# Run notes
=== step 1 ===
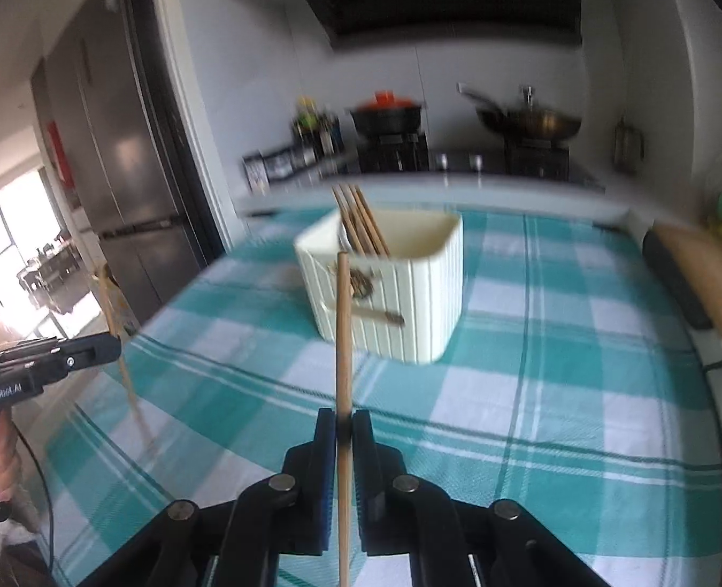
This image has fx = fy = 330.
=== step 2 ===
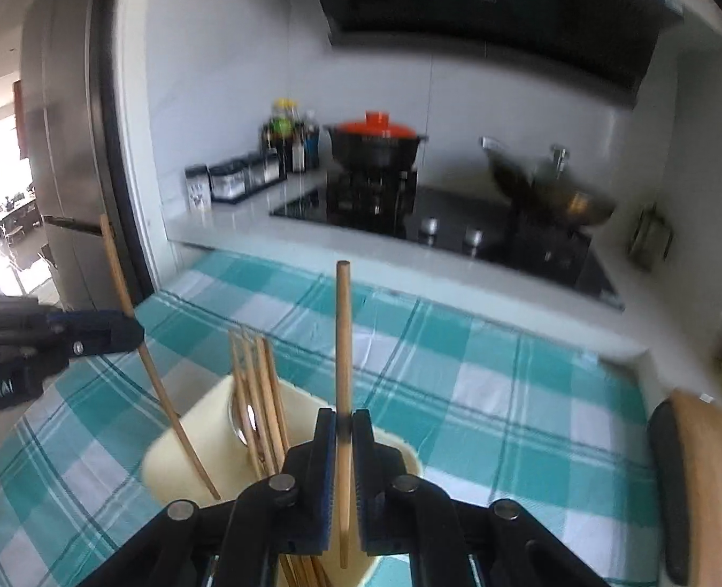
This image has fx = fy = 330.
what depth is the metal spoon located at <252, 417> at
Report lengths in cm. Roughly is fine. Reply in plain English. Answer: Approximately 22 cm.
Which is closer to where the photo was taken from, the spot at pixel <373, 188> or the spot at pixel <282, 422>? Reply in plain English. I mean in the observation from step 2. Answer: The spot at pixel <282, 422>, I think.
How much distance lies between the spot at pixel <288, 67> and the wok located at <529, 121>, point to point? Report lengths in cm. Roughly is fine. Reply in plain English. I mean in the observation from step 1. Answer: Roughly 91 cm.
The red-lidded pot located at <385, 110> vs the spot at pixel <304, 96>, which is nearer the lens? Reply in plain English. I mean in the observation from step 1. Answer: Pretty sure it's the red-lidded pot located at <385, 110>.
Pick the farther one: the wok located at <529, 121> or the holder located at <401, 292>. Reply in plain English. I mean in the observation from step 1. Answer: I think the wok.
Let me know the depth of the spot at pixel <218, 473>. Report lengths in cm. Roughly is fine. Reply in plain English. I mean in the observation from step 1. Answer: The camera is 26 cm from the spot at pixel <218, 473>.
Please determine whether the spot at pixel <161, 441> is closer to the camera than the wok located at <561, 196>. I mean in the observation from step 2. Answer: Yes.
